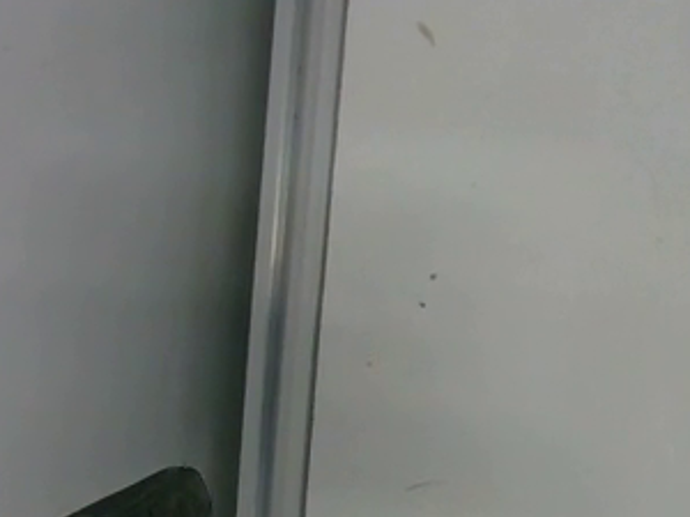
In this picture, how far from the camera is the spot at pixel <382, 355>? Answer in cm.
38.8 centimeters
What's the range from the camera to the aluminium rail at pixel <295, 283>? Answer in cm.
41.6 centimeters
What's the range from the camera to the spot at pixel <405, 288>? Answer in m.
0.385 meters
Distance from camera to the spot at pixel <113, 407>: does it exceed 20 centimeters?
Yes
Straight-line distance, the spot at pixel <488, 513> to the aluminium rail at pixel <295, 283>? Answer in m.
0.134 meters
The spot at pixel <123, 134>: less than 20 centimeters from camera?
No
